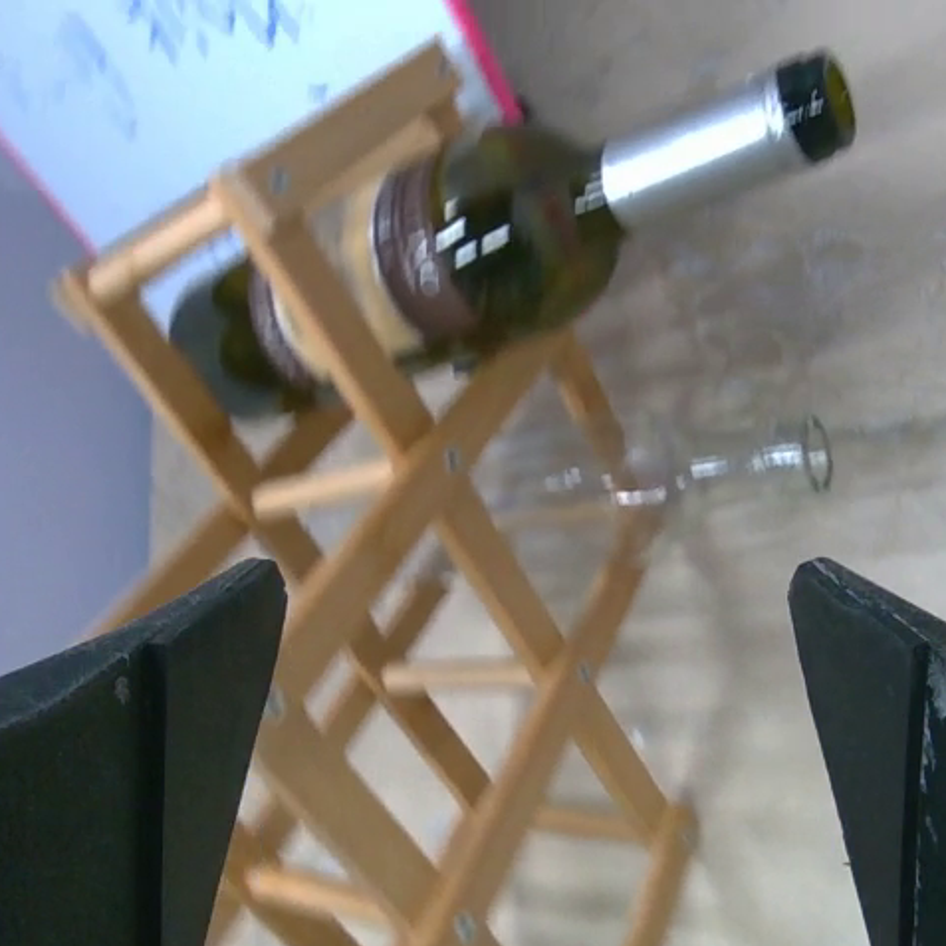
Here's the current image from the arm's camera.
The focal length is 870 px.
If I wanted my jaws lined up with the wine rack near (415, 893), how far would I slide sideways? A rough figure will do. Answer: Just about 39 millimeters to the left.
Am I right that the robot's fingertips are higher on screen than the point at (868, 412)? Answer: No.
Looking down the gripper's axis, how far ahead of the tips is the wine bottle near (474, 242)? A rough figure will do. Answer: 152 millimeters more.
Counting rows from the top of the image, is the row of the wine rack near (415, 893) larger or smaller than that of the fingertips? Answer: The row number is larger for the wine rack near (415, 893).
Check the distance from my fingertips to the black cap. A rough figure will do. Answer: Roughly 158 millimeters.
